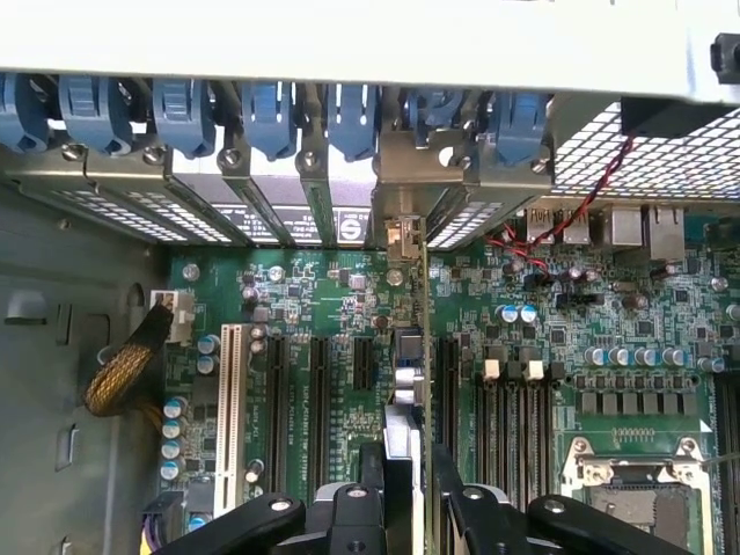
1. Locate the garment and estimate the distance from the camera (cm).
No garment in view, so I can't say.
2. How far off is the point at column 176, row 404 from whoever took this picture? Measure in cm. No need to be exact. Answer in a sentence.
The point at column 176, row 404 appears at a camera distance of 21 cm.
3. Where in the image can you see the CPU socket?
column 630, row 493
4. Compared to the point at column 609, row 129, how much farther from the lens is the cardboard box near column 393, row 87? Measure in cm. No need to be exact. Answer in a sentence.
I can't answer that: there isn't a cardboard box in the photo.
